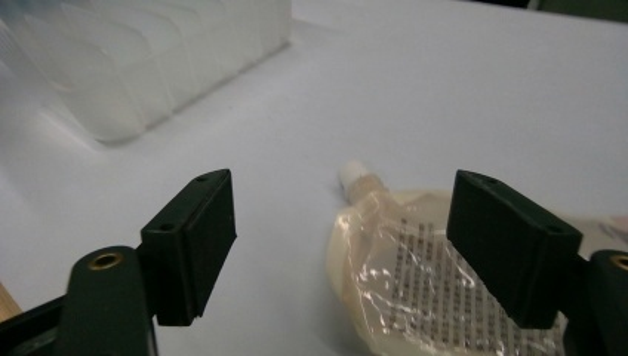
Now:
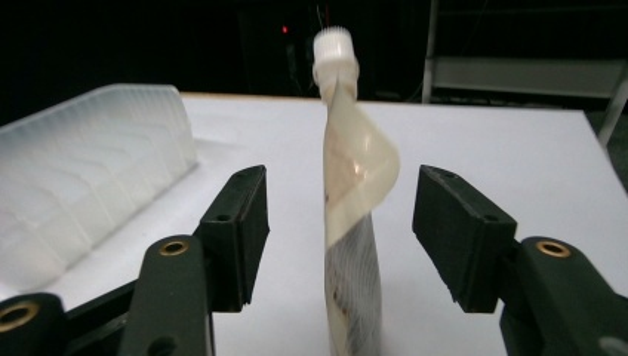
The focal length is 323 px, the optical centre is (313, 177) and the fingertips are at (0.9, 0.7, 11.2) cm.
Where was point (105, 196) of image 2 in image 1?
[194, 52]
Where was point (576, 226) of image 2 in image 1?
out of view
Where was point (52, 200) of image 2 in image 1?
[140, 40]
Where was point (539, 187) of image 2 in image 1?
out of view
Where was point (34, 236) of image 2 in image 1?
[119, 78]
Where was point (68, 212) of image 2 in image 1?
[156, 60]
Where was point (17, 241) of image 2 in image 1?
[100, 78]
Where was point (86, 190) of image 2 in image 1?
[176, 38]
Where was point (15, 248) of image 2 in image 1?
[97, 86]
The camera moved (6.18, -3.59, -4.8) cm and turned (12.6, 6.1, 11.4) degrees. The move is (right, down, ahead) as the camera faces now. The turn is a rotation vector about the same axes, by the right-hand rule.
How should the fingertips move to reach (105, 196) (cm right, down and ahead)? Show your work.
In image 1: (194, 52)
Lens distortion: small
Without the rotation = (194, 52) rotated by (-12.6, -6.1, -11.4) degrees = (145, 153)
Disparity in y = 153 − 196 = -43 px
Pixels from centre = 153 − 177 = -24 px
Depth = (focal length × move down − pixels from centre × move ahead) ÷ disparity = (323 × (-3.59) − (-24) × (-4.8)) ÷ (-43) = (-1159.57 − 115.2) ÷ (-43) = -1274.77 ÷ (-43) = 29.6 cm
Right of the camera = (x − centre x) × depth ÷ focal length = (105 − 313) × 29.6 ÷ 323 = -19.1 cm
Down from the camera = (y − centre y) × depth ÷ focal length = (196 − 177) × 29.6 ÷ 323 = 1.7 cm
From the fingertips = (right, down, depth) − fingertips = (-19.1, 1.7, 29.6) − (0.9, 0.7, 11.2) = (-20.0, 1.0, 18.4) cm
Between the fingers? no
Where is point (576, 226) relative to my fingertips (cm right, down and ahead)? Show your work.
In image 1: out of view, so can't triangulate
Depth by eye ≈ 24.2 cm
Right of the camera ≈ 20.0 cm
Down from the camera ≈ 3.7 cm
From the fingertips = (right, down, depth) − fingertips = (20.0, 3.7, 24.2) − (0.9, 0.7, 11.2) = (19.1, 3.0, 13.0) cm
Between the fingers? no
